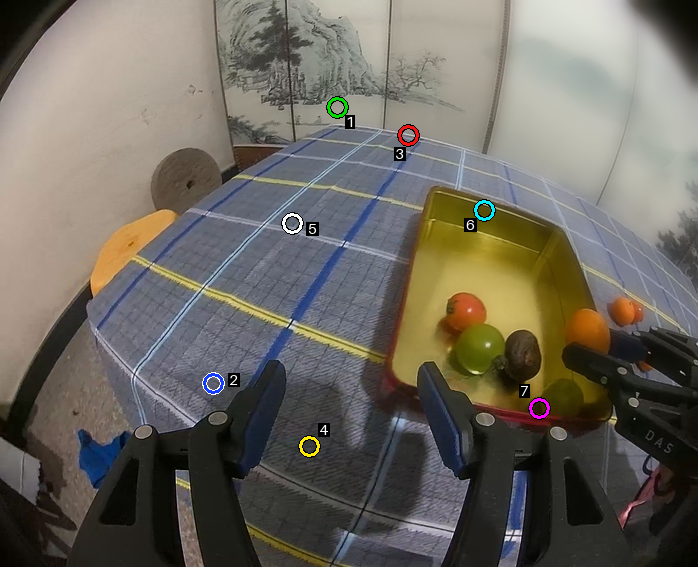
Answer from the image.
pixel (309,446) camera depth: 147 mm
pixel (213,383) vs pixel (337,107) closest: pixel (213,383)
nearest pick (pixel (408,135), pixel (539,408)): pixel (539,408)
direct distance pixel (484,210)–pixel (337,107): 1118 mm
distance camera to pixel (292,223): 300 mm
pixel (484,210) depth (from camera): 269 mm
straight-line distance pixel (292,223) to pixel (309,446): 239 mm
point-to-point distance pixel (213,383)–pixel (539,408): 253 mm
